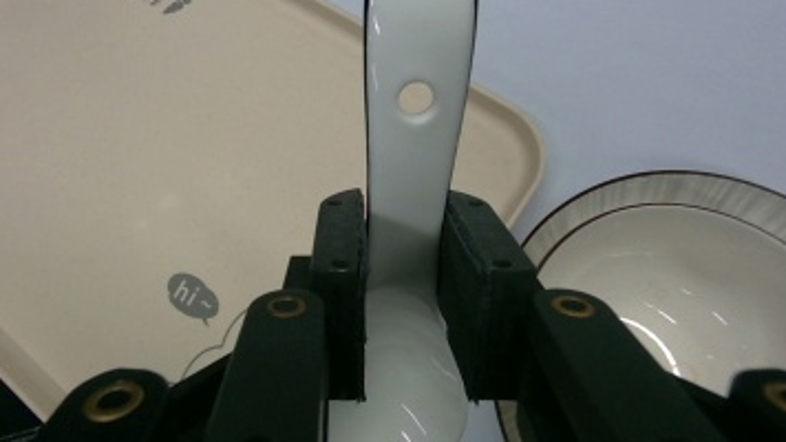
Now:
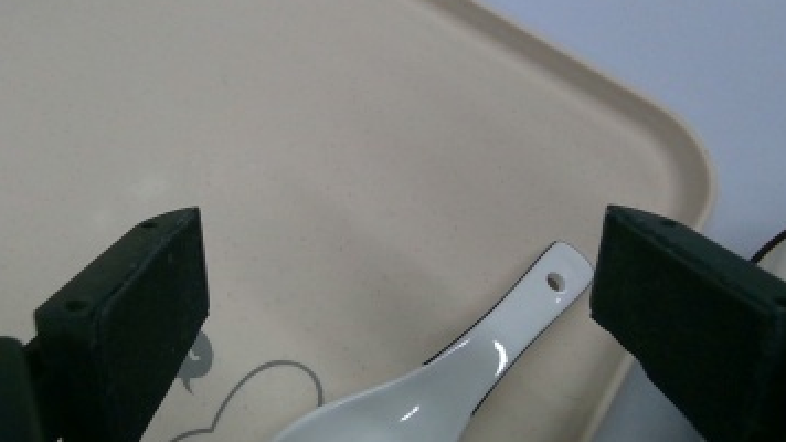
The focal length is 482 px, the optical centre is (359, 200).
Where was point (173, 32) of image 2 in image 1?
[170, 83]
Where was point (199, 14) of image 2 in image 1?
[187, 65]
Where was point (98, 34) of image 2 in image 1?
[120, 91]
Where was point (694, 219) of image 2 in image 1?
[527, 191]
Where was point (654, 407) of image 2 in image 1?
hidden
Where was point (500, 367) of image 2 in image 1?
hidden
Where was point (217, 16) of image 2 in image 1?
[199, 66]
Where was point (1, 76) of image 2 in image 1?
[62, 131]
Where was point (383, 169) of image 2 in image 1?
[319, 173]
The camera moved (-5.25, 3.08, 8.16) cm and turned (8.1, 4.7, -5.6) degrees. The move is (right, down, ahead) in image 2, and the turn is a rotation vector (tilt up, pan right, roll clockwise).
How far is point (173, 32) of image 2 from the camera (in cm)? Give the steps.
In image 1: (170, 83)
Lens distortion: small
Without the rotation = (170, 83) rotated by (-8.1, -4.7, 5.6) degrees = (138, 131)
Disparity in y = 131 - 32 = 99 px
Pixels from centre = 131 - 200 = -69 px
Depth = (focal length × move down - pixels from centre × move ahead) / disparity = (482 × 3.08 - (-69) × 8.16) / 99 = (1484.56 - (-563.04)) / 99 = 2047.6 / 99 = 20.7 cm
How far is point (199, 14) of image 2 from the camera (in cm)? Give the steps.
In image 1: (187, 65)
Lens distortion: small
Without the rotation = (187, 65) rotated by (-8.1, -4.7, 5.6) degrees = (158, 115)
Disparity in y = 115 - 14 = 101 px
Pixels from centre = 115 - 200 = -85 px
Depth = (focal length × move down - pixels from centre × move ahead) / disparity = (482 × 3.08 - (-85) × 8.16) / 101 = (1484.56 - (-693.6)) / 101 = 2178.16 / 101 = 21.6 cm
